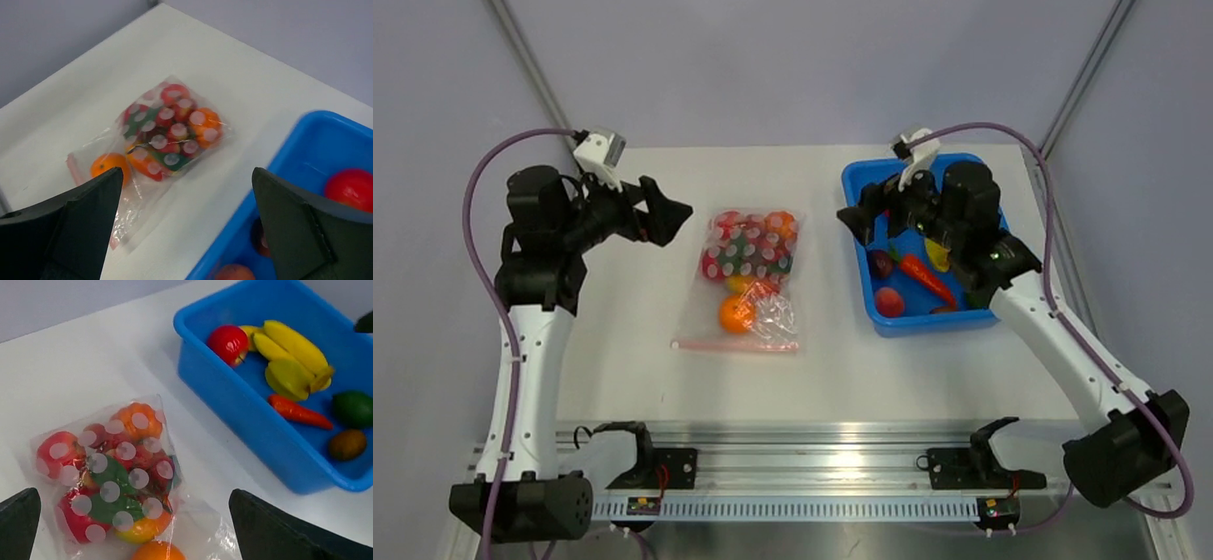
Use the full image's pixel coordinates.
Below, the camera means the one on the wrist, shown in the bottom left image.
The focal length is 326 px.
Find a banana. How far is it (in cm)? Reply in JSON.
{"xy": [295, 340], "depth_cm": 62.9}
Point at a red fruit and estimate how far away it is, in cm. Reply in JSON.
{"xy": [229, 343], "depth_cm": 60.0}
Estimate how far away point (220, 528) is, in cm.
50.7
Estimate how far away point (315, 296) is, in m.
0.61
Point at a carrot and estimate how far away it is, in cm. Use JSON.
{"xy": [300, 412], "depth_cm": 59.5}
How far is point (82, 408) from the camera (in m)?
0.57
